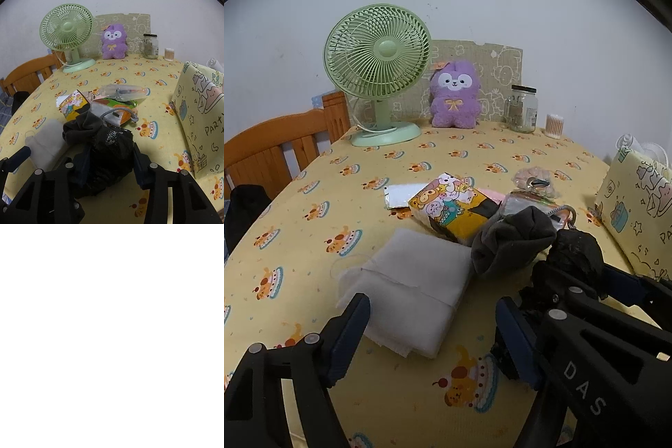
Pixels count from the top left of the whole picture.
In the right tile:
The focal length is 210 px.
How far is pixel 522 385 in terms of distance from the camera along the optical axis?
91 millimetres

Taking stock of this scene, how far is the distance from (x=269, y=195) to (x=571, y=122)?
4.062 ft

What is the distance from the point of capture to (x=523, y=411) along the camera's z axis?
0.256 ft

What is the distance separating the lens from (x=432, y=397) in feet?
0.29

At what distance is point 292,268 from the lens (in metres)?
0.16

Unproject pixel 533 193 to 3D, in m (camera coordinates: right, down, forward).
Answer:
(0.074, -0.028, 0.172)

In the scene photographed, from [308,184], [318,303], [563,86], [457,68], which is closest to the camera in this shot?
[318,303]

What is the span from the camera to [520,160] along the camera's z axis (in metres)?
0.35

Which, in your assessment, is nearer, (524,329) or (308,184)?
(524,329)

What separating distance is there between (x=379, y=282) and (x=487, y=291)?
0.250ft

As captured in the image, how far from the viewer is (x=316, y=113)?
524 millimetres

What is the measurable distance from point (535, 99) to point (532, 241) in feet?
1.81

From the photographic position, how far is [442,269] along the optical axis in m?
0.14

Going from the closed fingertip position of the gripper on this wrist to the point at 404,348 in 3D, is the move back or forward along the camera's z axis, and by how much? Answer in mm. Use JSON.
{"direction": "back", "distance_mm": 23}

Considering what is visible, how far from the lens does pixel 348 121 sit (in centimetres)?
58.0

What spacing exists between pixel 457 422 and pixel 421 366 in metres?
0.04

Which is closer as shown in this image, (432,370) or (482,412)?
(482,412)

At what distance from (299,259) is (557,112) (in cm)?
81.9

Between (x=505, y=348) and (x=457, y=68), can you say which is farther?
(x=457, y=68)

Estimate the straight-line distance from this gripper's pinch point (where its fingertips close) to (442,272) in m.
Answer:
0.02

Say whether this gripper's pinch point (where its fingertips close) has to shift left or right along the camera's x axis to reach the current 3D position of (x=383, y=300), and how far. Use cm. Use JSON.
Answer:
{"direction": "left", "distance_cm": 2.7}

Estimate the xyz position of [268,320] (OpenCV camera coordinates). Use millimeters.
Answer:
(-142, 74, 110)

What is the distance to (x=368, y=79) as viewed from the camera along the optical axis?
0.30 metres

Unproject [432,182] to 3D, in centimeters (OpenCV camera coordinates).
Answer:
(-1.5, -4.0, 20.3)

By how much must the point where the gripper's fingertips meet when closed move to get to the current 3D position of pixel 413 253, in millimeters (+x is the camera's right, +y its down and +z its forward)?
(-14, -24, 18)

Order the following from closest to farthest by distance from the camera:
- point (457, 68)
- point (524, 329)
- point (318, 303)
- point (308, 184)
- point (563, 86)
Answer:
1. point (524, 329)
2. point (318, 303)
3. point (308, 184)
4. point (457, 68)
5. point (563, 86)

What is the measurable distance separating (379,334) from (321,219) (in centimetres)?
16.6
